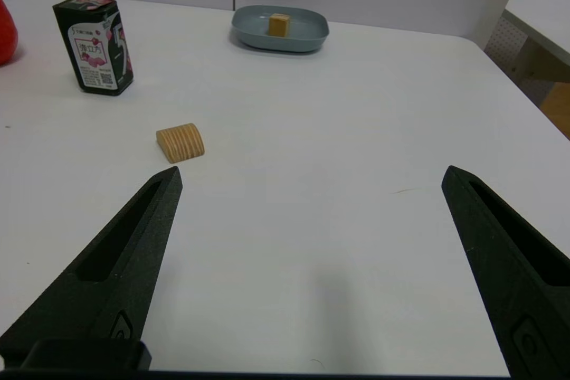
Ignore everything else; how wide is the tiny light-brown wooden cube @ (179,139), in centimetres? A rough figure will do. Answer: 3 centimetres
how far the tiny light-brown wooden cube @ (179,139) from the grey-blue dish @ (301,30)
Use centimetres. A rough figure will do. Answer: 33 centimetres
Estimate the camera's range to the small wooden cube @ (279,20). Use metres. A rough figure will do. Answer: 0.47 metres
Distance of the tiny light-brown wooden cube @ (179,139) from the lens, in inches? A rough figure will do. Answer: 11 inches
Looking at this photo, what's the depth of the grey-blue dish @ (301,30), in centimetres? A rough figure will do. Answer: 52 centimetres
